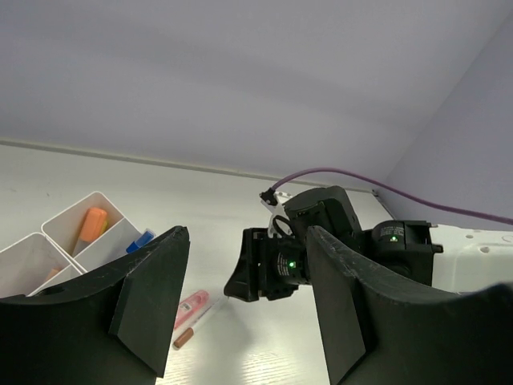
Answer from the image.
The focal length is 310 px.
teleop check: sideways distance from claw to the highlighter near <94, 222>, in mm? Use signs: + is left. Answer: 203
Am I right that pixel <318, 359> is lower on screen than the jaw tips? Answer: yes
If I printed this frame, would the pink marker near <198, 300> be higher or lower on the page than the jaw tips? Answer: lower
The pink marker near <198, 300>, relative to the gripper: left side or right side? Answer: left
